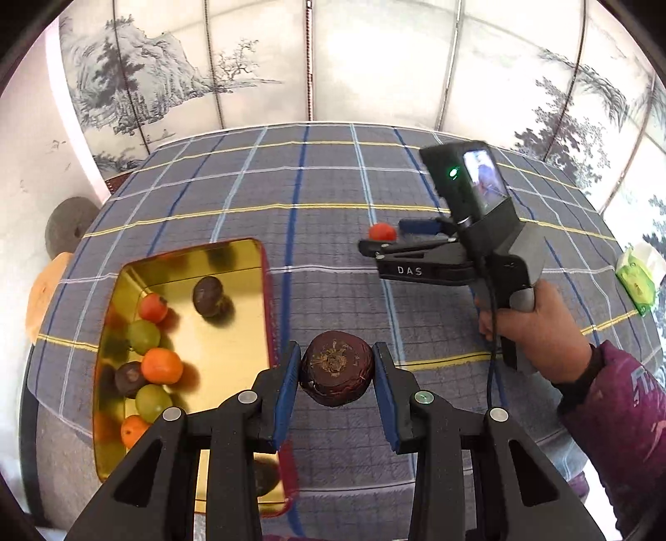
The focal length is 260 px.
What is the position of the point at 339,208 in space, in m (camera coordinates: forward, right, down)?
(0.347, 0.008, -0.102)

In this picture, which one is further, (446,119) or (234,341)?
(446,119)

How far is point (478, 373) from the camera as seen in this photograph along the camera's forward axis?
21.4 cm

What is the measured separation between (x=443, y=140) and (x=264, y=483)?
722 millimetres

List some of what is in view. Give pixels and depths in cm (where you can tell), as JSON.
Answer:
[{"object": "green wipes pack", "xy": [636, 280]}, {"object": "table", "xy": [316, 175], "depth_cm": 39.9}]

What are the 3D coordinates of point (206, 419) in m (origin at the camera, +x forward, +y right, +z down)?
(0.066, -0.041, 0.044)

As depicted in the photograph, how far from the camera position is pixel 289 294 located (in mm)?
265

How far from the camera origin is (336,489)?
158 millimetres

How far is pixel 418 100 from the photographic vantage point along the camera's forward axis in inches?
29.87

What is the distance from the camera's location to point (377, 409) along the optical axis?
19.8 centimetres

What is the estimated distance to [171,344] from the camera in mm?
225

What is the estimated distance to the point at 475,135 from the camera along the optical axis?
813 mm

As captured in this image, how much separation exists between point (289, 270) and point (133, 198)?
16.14 inches

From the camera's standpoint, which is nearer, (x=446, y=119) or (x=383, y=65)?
(x=383, y=65)

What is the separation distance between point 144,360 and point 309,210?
276 millimetres

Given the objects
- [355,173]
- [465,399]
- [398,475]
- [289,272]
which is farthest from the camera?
[355,173]

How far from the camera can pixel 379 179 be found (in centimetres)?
39.6

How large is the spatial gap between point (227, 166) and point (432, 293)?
0.423 metres
